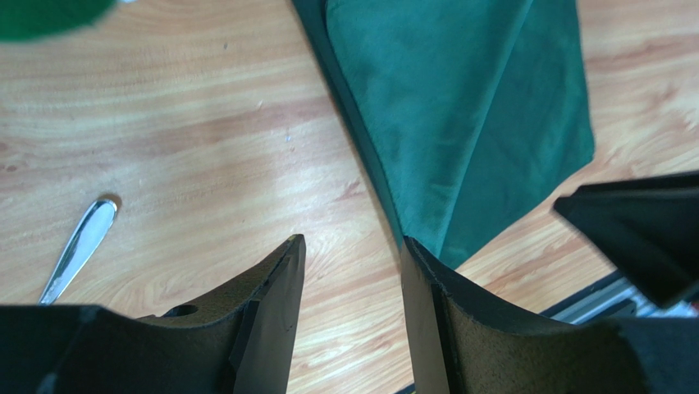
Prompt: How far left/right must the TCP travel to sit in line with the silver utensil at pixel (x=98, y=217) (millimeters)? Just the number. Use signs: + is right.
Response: -145

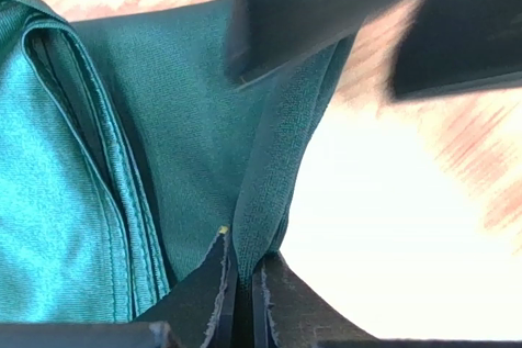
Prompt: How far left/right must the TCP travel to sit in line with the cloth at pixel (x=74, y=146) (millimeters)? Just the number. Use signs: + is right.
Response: -59

